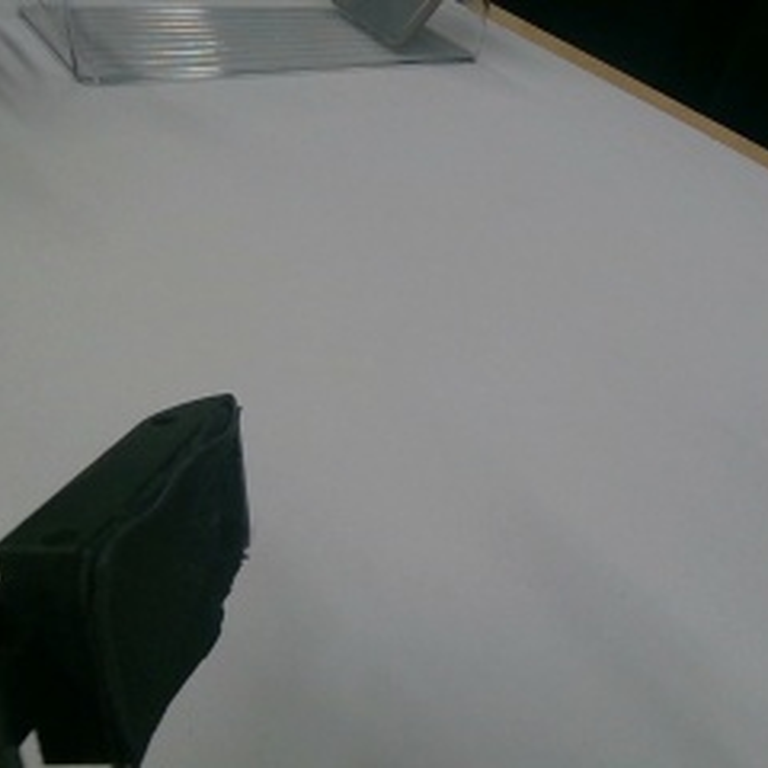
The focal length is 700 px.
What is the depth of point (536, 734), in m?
0.150
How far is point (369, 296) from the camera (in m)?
0.250
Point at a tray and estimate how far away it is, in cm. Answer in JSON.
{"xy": [235, 40], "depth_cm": 38.4}
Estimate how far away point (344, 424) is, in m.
0.203
